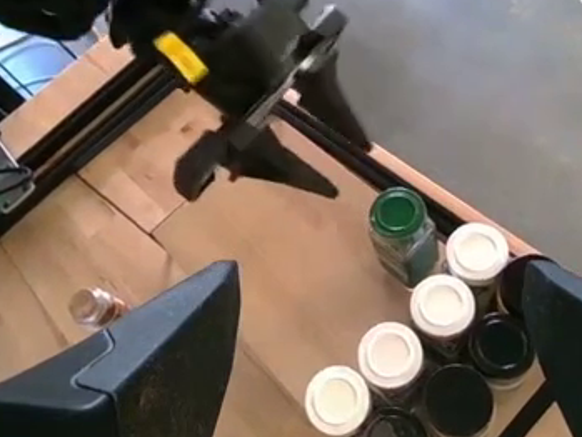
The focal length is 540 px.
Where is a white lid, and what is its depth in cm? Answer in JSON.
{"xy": [336, 394], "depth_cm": 36.6}
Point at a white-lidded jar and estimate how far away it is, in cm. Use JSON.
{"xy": [444, 299], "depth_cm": 38.0}
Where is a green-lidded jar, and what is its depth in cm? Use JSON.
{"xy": [399, 221], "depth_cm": 41.7}
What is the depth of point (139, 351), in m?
0.068
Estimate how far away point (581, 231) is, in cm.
133.7
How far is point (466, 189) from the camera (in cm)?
147.2
